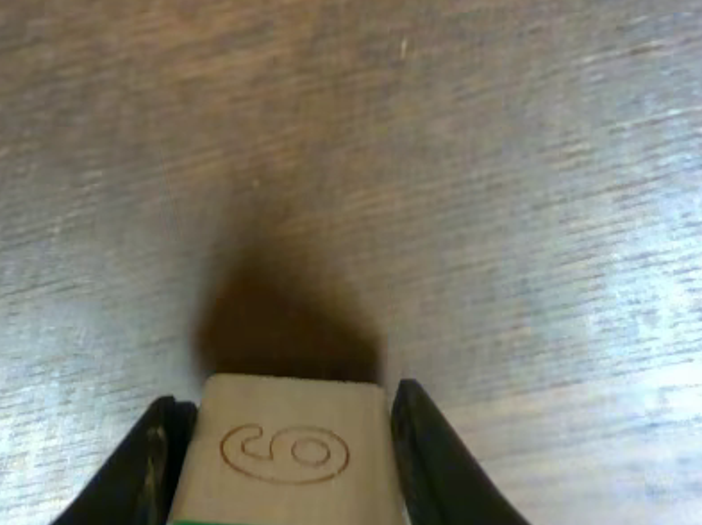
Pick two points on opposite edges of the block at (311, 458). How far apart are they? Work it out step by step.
Physical size ≈ 2.9 cm
Edges: (186, 458), (393, 458)
Size in pixels = 393 - 186 = 207 px
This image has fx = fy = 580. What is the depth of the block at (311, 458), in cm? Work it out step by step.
Depth = focal length * physical size / size in pixels = 580 * 2.9 / 207 = 8.1 cm
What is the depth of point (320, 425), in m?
0.085
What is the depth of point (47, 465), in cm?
11.7
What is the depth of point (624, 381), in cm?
10.2
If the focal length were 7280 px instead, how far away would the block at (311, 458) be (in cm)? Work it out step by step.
Depth = focal length * physical size / size in pixels = 7280 * 2.9 / 207 = 102.0 cm
